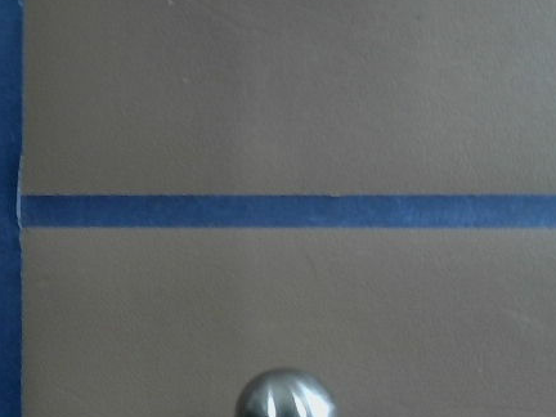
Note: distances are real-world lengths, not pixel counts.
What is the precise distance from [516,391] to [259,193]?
0.313ft

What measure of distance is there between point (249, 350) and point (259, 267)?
25 mm

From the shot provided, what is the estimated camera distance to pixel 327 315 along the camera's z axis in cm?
17.7

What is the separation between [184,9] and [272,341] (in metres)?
0.103

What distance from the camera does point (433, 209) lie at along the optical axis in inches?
7.07

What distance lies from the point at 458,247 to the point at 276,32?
84 mm

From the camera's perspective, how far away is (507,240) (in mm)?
179

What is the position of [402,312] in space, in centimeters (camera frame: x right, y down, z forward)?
(3.7, 3.1, 17.7)

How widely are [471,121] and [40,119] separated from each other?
0.422 ft

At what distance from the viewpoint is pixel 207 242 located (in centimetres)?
17.8

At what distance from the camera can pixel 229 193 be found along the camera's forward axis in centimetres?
17.9

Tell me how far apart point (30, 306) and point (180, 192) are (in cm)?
5.8

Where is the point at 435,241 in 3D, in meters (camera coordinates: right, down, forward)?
(0.046, 0.010, 0.179)

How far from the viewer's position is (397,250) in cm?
17.9

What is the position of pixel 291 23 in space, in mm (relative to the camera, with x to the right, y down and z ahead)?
(4, -55, 183)

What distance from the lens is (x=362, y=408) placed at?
175 millimetres

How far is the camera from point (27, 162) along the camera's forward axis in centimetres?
18.0

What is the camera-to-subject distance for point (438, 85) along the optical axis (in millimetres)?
182
